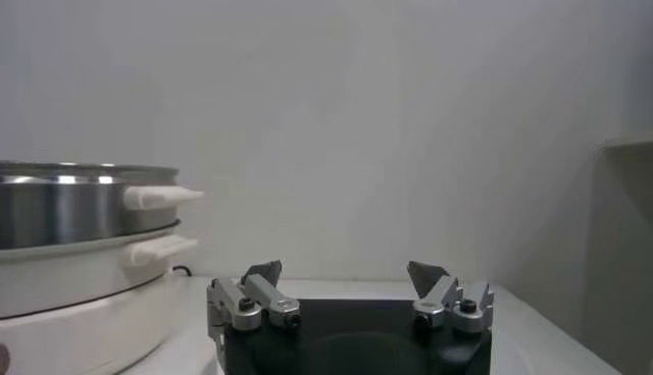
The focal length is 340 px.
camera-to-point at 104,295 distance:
13.0 inches.
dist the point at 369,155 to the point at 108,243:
19.3 inches.
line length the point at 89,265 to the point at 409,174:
21.8 inches.
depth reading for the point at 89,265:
12.4 inches.
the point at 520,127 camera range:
26.6 inches.
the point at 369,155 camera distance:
27.2 inches.
